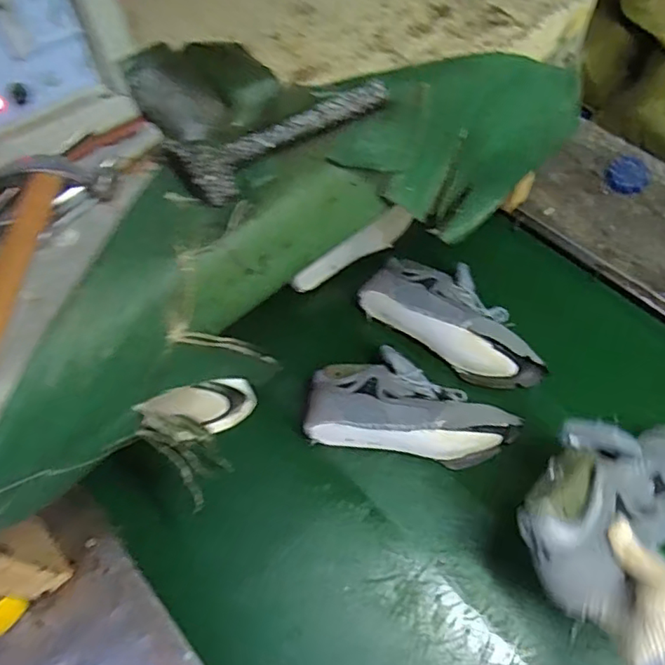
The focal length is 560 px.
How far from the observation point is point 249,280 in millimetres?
493

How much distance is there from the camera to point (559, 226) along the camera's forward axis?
35.49 inches

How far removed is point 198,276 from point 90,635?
17.93 inches

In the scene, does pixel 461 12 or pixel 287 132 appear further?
pixel 461 12

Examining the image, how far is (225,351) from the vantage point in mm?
520

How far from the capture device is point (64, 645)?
628mm

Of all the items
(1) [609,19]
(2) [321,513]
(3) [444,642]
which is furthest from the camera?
(1) [609,19]

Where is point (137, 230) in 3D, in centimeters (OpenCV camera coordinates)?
(-15.6, -8.1, 44.6)

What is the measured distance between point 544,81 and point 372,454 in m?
0.51

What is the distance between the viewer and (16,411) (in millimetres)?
414

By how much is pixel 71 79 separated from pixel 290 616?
62.0 centimetres

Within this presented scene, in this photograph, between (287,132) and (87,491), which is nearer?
(287,132)

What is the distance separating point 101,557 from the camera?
0.68 m

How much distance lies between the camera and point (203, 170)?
1.548 ft

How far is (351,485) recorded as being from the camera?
0.76m

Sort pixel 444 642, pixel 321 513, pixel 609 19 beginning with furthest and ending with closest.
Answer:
pixel 609 19 → pixel 321 513 → pixel 444 642

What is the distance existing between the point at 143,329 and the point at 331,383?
1.165ft

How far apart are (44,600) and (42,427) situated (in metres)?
0.34

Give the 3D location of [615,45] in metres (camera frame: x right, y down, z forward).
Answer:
(0.828, -0.840, 1.634)

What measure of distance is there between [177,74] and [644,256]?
2.360ft

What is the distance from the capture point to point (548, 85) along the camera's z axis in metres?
0.63

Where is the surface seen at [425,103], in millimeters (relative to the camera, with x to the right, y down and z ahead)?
(88, -217, 528)
